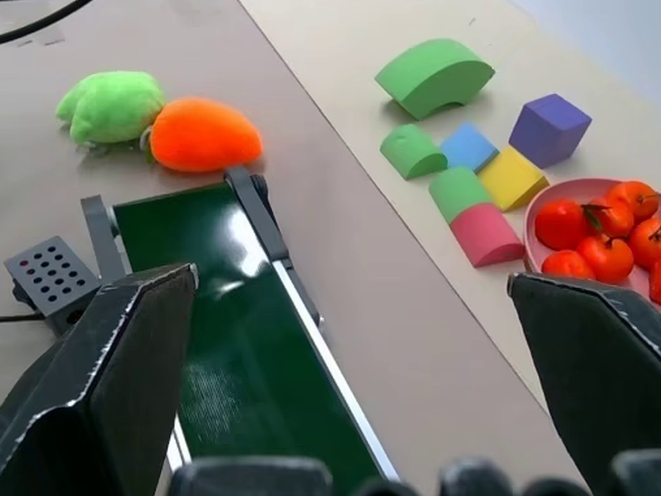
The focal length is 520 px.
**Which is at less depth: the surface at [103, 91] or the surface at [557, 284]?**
the surface at [557, 284]

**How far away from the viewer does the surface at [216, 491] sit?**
around 4.8 cm

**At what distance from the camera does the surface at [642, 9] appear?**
around 58.9 cm

